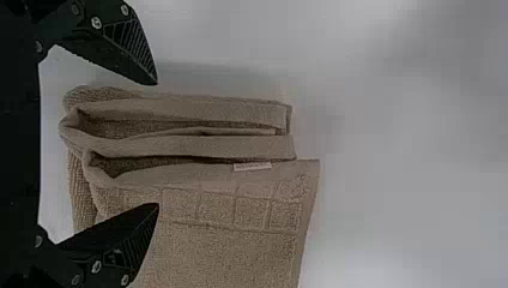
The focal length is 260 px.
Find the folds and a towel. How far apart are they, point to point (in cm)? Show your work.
Folds: pixel (198, 144), depth ≈ 19.4 cm
Towel: pixel (240, 255), depth ≈ 22.5 cm
Gap in the image plane ≈ 10.0 cm
Depth gap = 22.5 - 19.4 = 3.1 cm
Total distance = √(gap in the image plane² + depth gap²) = √(10.0² + 3.1²) = 10.5 cm
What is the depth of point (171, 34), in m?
0.22
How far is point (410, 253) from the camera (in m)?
0.28
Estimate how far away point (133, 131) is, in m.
0.20
